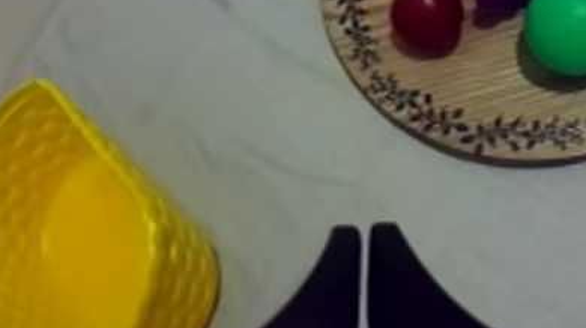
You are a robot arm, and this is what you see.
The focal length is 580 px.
Range to the spot at pixel (x=564, y=166), in centimeters? Number only.
=> 35.3
how far away is the basket near (x=69, y=246) from the camera in this shot
Answer in centimeters. Number only.
=> 50.9
Which is nearer to us in this shot, the spot at pixel (x=42, y=187) or the spot at pixel (x=407, y=33)?
=> spot at pixel (x=407, y=33)
what depth is the spot at pixel (x=95, y=226) at
Answer in centimeters. Number only.
=> 50.0
Tell me the distance from the viewpoint to the spot at pixel (x=194, y=47). Answer in centimeters. Number only.
=> 49.6
Please determine how far apart the basket near (x=69, y=246) and the spot at pixel (x=42, y=187) are. Answer in centimeters. Number only.
=> 6.1
Guess how far the spot at pixel (x=21, y=242) is from the lens. Answer in centimeters. Number only.
=> 50.3
